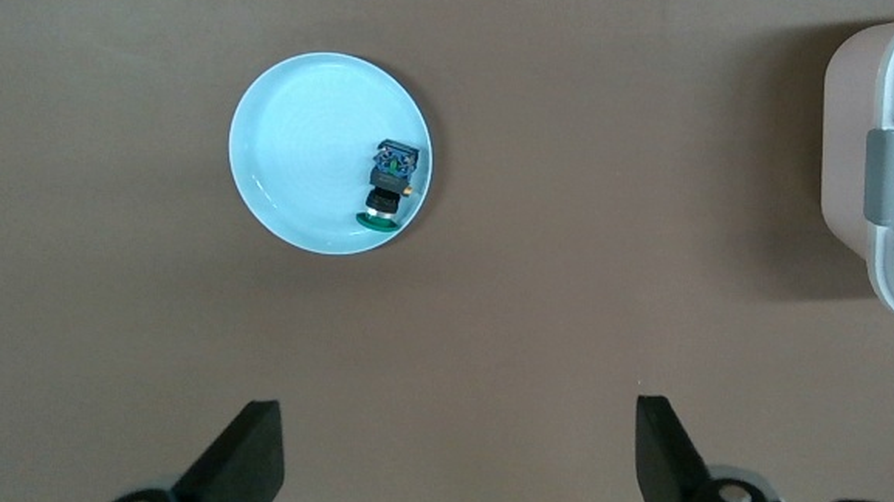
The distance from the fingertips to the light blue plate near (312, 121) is 0.43 m.
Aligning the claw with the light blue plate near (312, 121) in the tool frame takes 0.16 m to the left and 0.08 m up.
